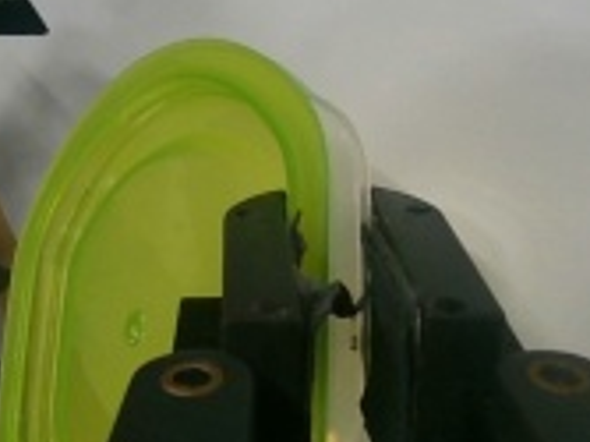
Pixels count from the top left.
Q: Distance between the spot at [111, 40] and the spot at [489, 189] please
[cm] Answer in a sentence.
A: The Euclidean distance from the spot at [111, 40] to the spot at [489, 189] measures 19.4 centimeters.
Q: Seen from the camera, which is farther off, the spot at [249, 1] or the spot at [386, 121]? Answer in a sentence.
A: As for the spot at [249, 1] and the spot at [386, 121], the farther away is the spot at [249, 1].
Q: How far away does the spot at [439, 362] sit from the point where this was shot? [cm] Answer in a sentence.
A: The spot at [439, 362] has a depth from the camera of 7.7 centimeters.
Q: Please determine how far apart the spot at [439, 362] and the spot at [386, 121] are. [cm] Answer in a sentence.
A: The real-world distance between the spot at [439, 362] and the spot at [386, 121] is approximately 12.6 centimeters.
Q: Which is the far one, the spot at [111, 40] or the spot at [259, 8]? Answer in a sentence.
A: Comparing how far the spot at [111, 40] and the spot at [259, 8] are from the camera, the farther is the spot at [111, 40].
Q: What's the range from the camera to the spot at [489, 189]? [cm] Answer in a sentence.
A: The depth of the spot at [489, 189] is 17.0 centimeters.
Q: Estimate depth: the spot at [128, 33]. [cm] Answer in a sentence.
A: From where the picture was taken, the spot at [128, 33] is about 30.1 centimeters away.
